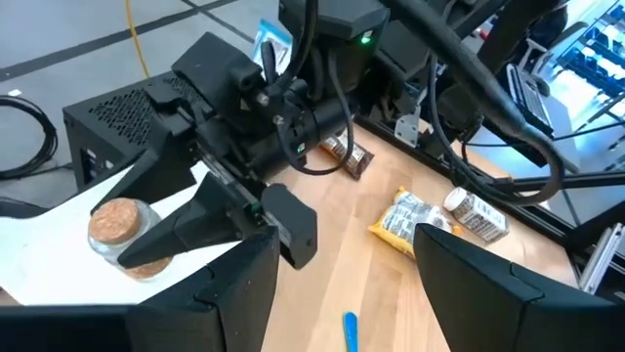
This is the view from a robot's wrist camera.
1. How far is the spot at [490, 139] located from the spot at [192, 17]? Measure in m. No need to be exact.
~2.29 meters
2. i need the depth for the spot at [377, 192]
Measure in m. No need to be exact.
~0.52 meters
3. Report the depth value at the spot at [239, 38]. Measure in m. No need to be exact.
~2.38 meters
